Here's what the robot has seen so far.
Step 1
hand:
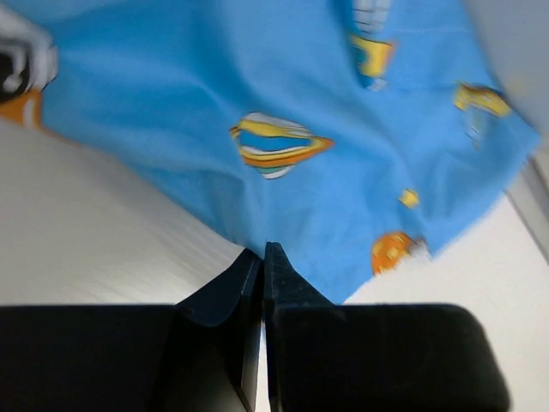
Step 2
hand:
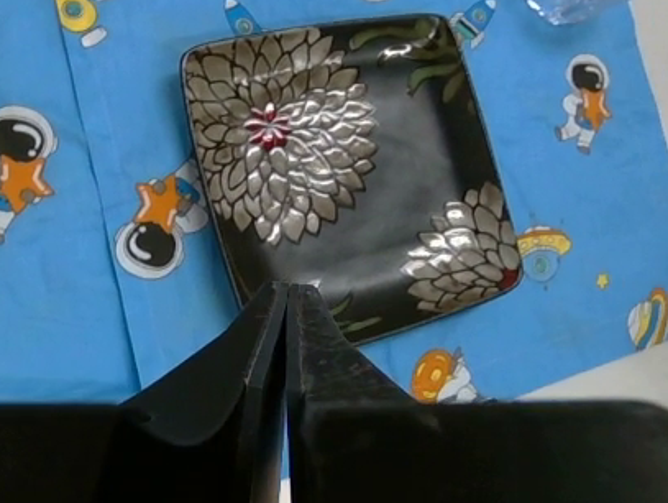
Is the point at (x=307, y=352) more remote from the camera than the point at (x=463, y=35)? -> no
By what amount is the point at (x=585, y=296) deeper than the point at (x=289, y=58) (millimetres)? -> approximately 83 mm
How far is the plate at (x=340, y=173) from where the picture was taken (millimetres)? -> approximately 405 mm
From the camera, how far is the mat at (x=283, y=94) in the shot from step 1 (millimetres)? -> approximately 171 mm
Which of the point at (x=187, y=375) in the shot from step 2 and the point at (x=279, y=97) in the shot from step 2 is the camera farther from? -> the point at (x=279, y=97) in the shot from step 2
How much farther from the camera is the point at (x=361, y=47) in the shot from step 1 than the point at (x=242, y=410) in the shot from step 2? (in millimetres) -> 109 mm
